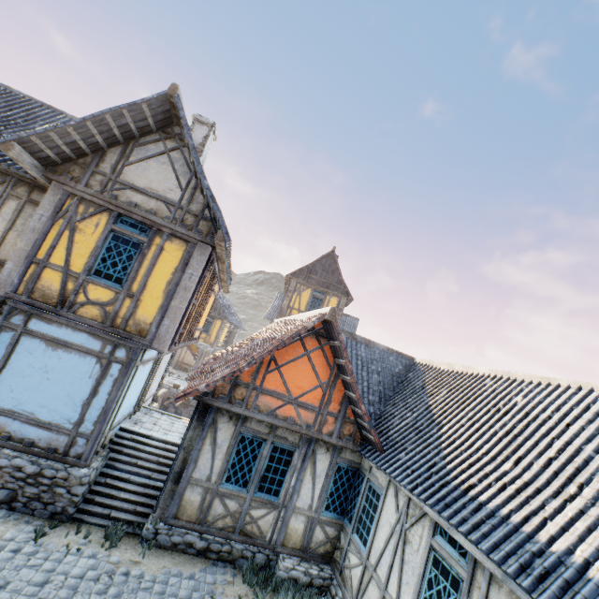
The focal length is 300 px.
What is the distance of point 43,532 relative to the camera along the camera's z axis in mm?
5891

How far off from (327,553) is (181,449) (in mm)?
4599

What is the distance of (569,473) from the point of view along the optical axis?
174 inches

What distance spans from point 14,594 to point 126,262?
632 centimetres

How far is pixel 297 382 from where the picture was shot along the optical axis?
295 inches

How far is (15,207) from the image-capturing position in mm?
7949

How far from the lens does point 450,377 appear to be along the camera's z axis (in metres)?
8.73

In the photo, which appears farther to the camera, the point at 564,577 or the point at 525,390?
the point at 525,390

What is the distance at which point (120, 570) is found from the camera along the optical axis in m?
5.86

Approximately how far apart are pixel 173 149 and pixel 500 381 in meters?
10.3

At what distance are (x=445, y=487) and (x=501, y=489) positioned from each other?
2.92 ft

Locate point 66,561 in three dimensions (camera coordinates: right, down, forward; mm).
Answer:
(-4383, 4930, 5645)

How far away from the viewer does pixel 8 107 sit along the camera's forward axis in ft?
30.9

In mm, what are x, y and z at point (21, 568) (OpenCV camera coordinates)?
(-4841, 4678, 5207)

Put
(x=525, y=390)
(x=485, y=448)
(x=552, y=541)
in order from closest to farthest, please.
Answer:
1. (x=552, y=541)
2. (x=485, y=448)
3. (x=525, y=390)

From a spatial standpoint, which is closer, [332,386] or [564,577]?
[564,577]

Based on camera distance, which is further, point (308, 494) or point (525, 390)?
point (308, 494)

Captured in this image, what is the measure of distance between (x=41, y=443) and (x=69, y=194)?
590cm

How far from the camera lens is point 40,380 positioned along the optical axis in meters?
6.88

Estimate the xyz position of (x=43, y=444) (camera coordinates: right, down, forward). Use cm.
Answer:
(-578, 326, 676)

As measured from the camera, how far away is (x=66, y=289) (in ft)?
23.8

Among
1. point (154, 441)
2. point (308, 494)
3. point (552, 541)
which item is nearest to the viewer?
point (552, 541)

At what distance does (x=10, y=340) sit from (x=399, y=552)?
372 inches
